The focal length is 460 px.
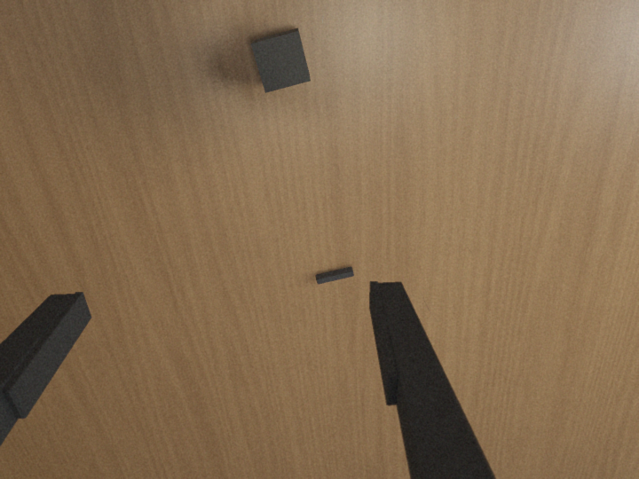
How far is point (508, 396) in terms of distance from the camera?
45.6cm

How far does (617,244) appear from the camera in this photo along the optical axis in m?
0.379

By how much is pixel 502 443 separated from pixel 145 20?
0.503 metres

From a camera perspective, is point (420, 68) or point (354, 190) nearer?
point (420, 68)

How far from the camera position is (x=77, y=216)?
34.8 cm

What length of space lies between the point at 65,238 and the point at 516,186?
346 millimetres

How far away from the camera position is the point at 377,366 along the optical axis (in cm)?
43.0

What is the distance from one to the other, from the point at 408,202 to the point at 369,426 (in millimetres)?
244

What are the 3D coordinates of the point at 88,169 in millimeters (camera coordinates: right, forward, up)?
(-165, 332, 50)

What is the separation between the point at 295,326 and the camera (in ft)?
1.328

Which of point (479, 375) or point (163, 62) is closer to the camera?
point (163, 62)

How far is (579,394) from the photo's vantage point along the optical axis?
18.04 inches

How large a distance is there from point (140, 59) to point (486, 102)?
0.233 m

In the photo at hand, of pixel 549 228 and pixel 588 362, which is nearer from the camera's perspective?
pixel 549 228

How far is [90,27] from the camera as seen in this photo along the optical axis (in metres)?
0.289

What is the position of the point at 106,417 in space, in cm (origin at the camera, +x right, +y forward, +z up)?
(-20.4, 44.6, -17.1)

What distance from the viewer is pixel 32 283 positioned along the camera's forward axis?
37.3cm
